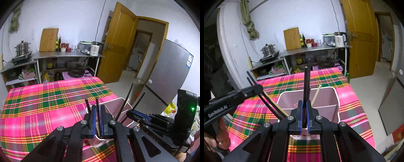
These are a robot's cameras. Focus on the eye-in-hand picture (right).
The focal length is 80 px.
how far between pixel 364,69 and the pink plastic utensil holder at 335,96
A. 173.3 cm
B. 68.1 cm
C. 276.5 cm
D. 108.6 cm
A

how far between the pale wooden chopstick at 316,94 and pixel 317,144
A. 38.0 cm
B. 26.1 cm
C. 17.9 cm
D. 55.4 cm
C

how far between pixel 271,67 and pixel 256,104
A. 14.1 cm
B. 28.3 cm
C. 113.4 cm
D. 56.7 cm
C

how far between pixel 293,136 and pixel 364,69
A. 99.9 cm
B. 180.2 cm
B

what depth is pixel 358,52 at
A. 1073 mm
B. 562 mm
A

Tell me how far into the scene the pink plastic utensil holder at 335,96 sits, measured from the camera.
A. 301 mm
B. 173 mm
B

